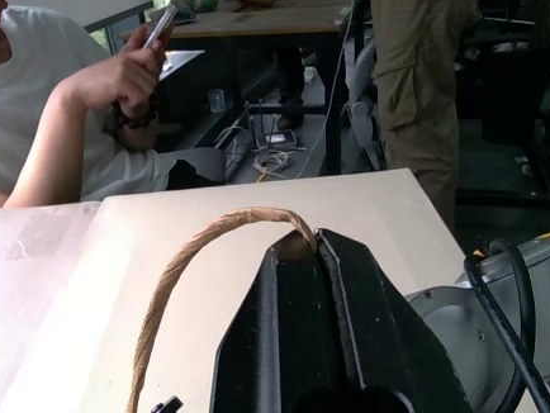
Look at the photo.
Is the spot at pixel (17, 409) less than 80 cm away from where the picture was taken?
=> yes
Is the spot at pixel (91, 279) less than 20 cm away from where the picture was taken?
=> no
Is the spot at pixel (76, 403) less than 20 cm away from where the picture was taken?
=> no
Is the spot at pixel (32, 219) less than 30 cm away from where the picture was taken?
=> no
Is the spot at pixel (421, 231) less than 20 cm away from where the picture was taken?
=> no
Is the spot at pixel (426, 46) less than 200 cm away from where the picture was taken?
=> yes
